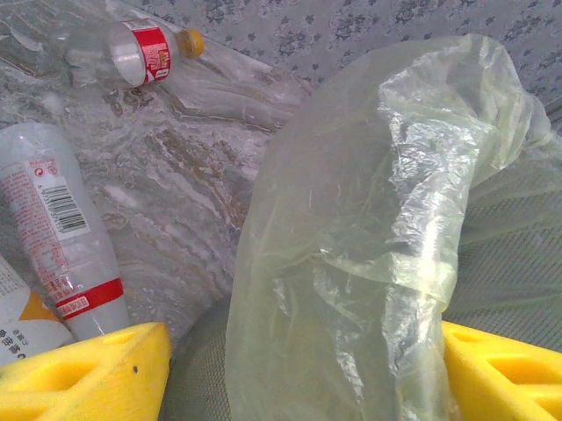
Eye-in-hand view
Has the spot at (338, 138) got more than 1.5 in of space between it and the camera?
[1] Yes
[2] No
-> 1
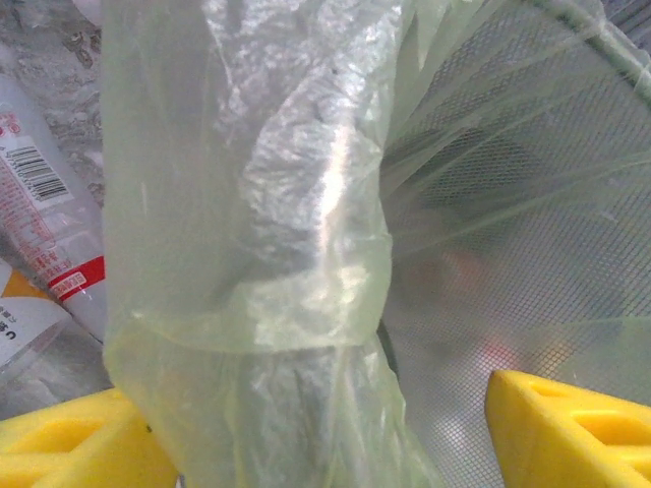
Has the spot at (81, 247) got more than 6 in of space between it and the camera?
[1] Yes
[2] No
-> 1
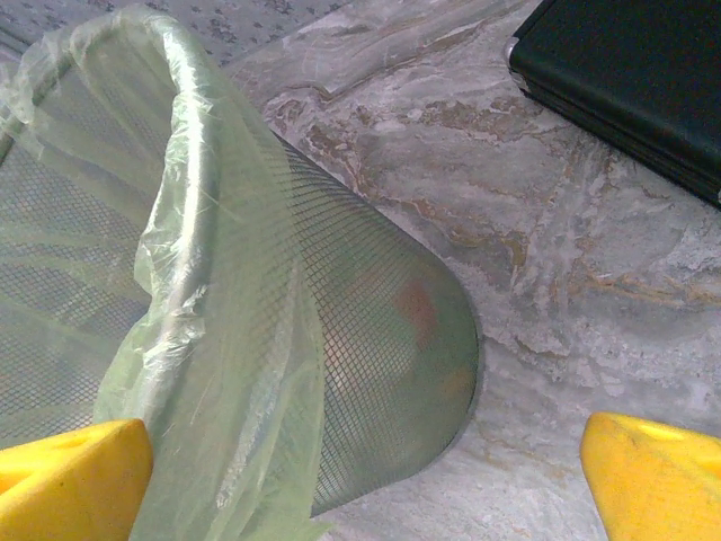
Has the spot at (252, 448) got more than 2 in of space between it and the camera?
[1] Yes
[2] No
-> 1
